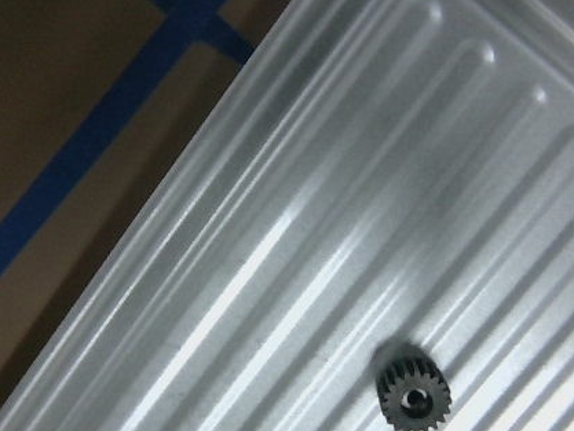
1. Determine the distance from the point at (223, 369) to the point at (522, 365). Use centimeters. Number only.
9.4
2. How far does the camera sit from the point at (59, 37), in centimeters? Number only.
19.0
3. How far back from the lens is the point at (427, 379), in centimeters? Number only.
18.6
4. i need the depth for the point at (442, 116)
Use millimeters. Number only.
187
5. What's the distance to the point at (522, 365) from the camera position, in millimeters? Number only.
196
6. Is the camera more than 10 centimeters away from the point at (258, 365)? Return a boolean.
true
